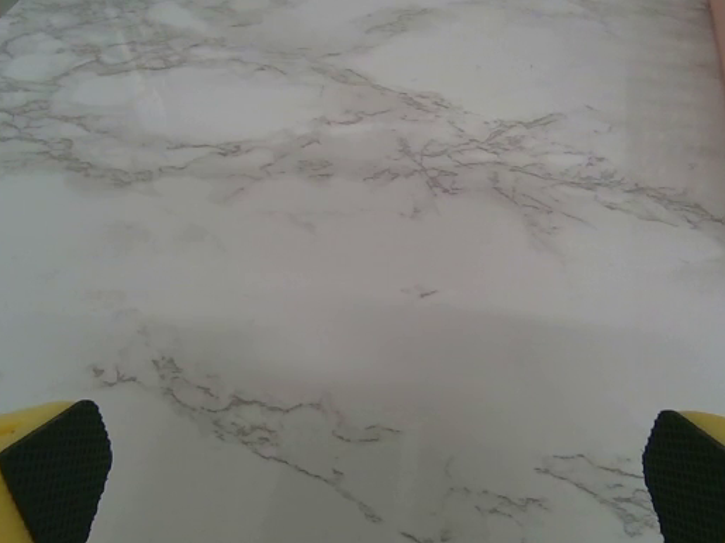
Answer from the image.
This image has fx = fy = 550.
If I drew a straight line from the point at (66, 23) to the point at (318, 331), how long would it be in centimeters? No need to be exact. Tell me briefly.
Around 23 cm.
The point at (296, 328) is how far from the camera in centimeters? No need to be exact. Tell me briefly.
Looks like 18 cm.
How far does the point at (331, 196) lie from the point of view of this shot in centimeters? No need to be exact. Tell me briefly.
Estimated at 22 cm.
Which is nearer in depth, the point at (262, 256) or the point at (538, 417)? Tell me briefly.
the point at (538, 417)
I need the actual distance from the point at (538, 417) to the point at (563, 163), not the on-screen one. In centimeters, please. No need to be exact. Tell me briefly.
About 11 cm, straight-line.
